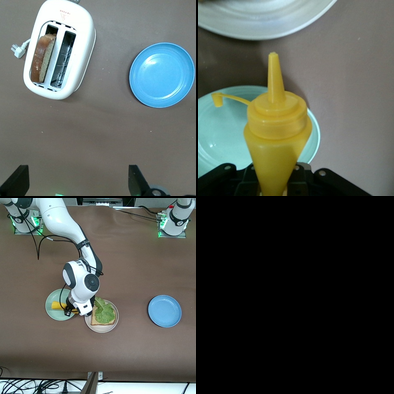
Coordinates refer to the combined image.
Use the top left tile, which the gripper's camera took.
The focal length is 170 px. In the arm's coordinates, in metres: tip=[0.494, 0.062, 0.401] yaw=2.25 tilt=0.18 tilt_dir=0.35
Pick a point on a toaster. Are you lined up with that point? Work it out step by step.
Toaster: pixel (80, 46)
Going straight down, the gripper lands at: (93, 91)
Offset right in the picture ≈ -0.023 m
Offset up in the picture ≈ 0.131 m
Picture right, in the arm's axes = (cos(yaw), sin(yaw)) = (cos(2.25), sin(2.25)) = (-0.628, 0.778)
Picture up, in the arm's axes = (-sin(yaw), cos(yaw)) = (-0.778, -0.628)
Move = offset right × picture right + offset up × picture up = -0.023 × (-0.628, 0.778) + 0.131 × (-0.778, -0.628) = (-0.087, -0.100) m
Goal = tip + move = (0.494, 0.062) + (-0.087, -0.100) = (0.407, -0.038) m
Distance to move = √((-0.087)² + (-0.100)²) = 0.133 m
Lined up (within 0.02 m)? 0.133 ≥ 0.02, so no
